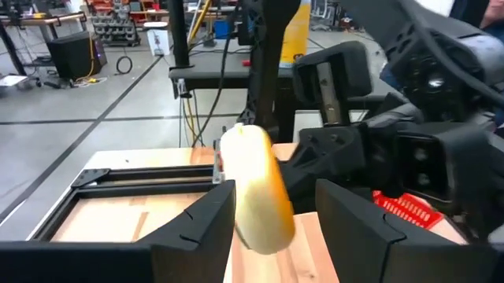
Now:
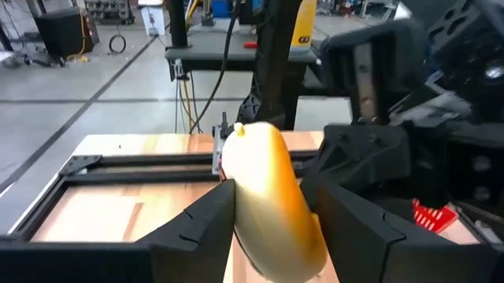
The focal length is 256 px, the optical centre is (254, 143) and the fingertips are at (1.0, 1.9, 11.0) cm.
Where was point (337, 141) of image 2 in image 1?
[308, 142]
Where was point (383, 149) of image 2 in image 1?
[342, 146]
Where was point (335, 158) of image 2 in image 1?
[307, 156]
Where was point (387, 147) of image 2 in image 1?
[345, 144]
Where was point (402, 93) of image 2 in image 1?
[359, 104]
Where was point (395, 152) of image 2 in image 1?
[352, 148]
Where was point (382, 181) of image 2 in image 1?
[347, 175]
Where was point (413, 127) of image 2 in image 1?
[368, 128]
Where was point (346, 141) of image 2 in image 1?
[315, 141]
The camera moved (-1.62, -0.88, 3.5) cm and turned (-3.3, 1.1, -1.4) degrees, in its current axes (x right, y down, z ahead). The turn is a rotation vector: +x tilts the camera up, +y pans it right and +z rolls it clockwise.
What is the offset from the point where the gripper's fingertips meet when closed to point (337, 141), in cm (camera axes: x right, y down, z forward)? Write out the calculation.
Match in image 1: (308, 142)
Lens distortion: small
Corrected for the turn = (308, 142) rotated by (3.3, -1.1, 1.4) degrees = (303, 129)
Disparity in x = 303 − 337 = -34 px
Pixels from centre = 303 − 254 = 49 px
Depth = (focal length × move right − pixels from centre × move ahead) / disparity = (256 × (-1.62) − 49 × 3.5) / (-34) = (-414.72 − 171.5) / (-34) = -586.22 / (-34) = 17.2 cm
Right of the camera = (x − centre x) × depth / focal length = (337 − 254) × 17.2 / 256 = 5.6 cm
Down from the camera = (y − centre y) × depth / focal length = (141 − 143) × 17.2 / 256 = -0.1 cm
From the fingertips = (right, down, depth) − fingertips = (5.6, -0.1, 17.2) − (1.0, 1.9, 11.0) = (4.6, -2.0, 6.2) cm
Would closing now pinch that exact spot? no
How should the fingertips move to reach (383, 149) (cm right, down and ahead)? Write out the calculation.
Match in image 1: (342, 146)
Lens distortion: small
Corrected for the turn = (342, 146) rotated by (3.3, -1.1, 1.4) degrees = (337, 133)
Disparity in x = 337 − 383 = -46 px
Pixels from centre = 337 − 254 = 83 px
Depth = (focal length × move right − pixels from centre × move ahead) / disparity = (256 × (-1.62) − 83 × 3.5) / (-46) = (-414.72 − 290.5) / (-46) = -705.22 / (-46) = 15.3 cm
Right of the camera = (x − centre x) × depth / focal length = (383 − 254) × 15.3 / 256 = 7.7 cm
Down from the camera = (y − centre y) × depth / focal length = (149 − 143) × 15.3 / 256 = 0.4 cm
From the fingertips = (right, down, depth) − fingertips = (7.7, 0.4, 15.3) − (1.0, 1.9, 11.0) = (6.7, -1.5, 4.3) cm
Would closing now pinch that exact spot? no
